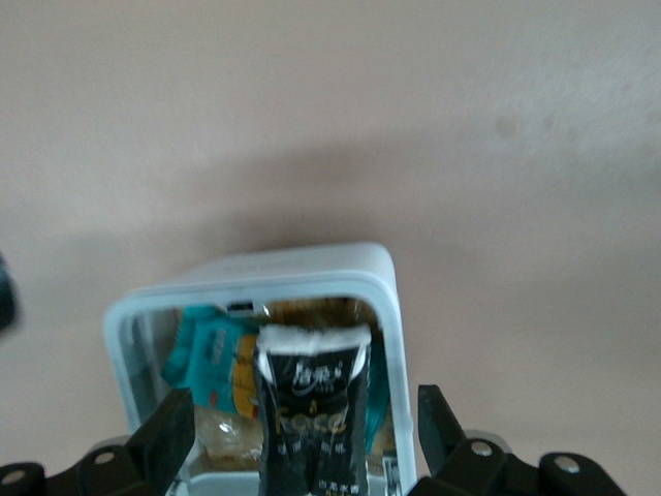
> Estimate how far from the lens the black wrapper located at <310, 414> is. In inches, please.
7.1 inches
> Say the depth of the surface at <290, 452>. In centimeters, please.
18.3 centimeters
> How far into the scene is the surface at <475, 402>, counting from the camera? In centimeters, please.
31.2 centimeters
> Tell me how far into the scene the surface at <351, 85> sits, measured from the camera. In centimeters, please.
28.0 centimeters
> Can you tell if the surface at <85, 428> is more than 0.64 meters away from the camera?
No
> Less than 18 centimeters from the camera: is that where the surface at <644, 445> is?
No
